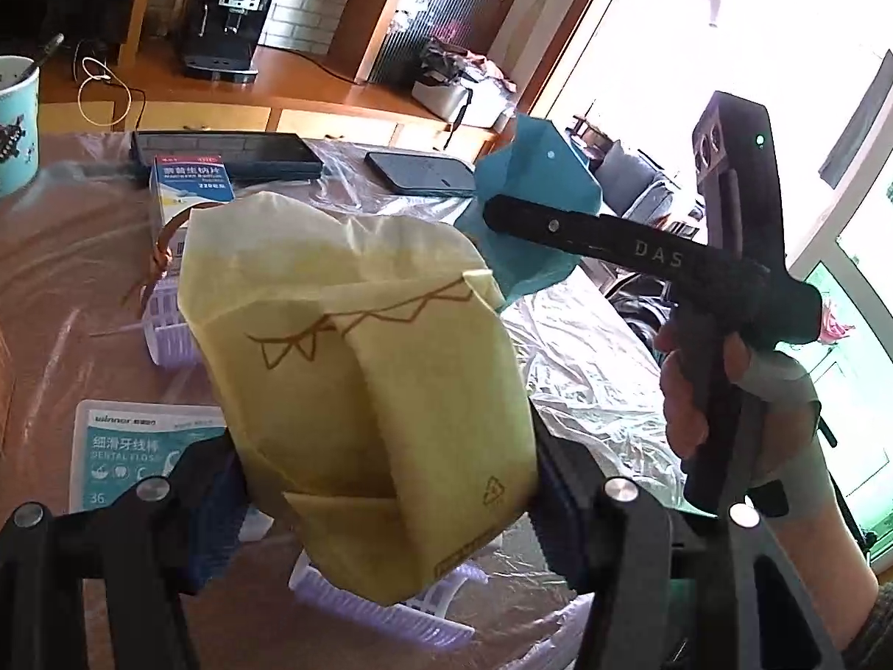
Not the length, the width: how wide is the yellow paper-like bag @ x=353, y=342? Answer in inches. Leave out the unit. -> 2.3
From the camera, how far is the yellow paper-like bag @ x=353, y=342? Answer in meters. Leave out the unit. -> 0.077
